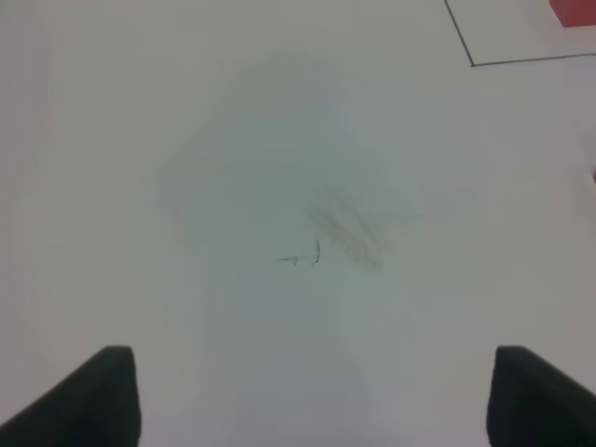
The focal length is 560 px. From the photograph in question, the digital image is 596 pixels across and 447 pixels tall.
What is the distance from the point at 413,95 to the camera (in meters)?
0.482

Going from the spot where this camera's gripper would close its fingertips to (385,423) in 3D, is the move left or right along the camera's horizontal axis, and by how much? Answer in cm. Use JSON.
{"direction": "right", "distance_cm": 4.5}

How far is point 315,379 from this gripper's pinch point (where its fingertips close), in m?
0.236

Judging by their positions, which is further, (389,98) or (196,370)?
(389,98)

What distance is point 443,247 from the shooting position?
0.401 metres

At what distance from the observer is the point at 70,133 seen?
460 mm

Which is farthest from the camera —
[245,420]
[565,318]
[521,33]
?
[521,33]

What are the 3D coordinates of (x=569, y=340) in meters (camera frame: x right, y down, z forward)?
(0.169, 0.072, 0.363)

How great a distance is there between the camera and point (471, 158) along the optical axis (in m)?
0.444

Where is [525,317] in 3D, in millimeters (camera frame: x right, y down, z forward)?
(145, 58, 371)

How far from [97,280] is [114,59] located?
0.732ft

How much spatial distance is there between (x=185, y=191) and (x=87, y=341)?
0.129m

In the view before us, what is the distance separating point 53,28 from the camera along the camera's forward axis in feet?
1.745

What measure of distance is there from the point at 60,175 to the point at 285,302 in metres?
0.205

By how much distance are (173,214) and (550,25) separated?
38.7cm

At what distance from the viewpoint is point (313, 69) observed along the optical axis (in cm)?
50.0

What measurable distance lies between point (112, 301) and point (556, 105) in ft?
1.253

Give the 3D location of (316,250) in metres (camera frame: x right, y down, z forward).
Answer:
(0.009, 0.017, 0.400)

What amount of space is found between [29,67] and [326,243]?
12.45 inches

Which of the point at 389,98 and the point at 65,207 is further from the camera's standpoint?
the point at 389,98

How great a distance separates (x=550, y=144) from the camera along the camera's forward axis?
0.451m

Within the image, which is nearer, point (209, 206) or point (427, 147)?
point (209, 206)

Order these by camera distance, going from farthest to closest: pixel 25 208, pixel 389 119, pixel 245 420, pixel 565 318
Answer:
pixel 389 119 → pixel 25 208 → pixel 565 318 → pixel 245 420

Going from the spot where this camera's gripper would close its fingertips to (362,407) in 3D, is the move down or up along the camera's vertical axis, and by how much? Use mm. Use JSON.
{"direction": "down", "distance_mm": 78}

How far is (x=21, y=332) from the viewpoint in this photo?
36.9cm

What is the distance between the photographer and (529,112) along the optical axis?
47.0 cm

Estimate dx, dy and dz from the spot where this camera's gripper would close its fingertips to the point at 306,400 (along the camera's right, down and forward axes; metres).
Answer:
(-0.001, 0.075, 0.220)
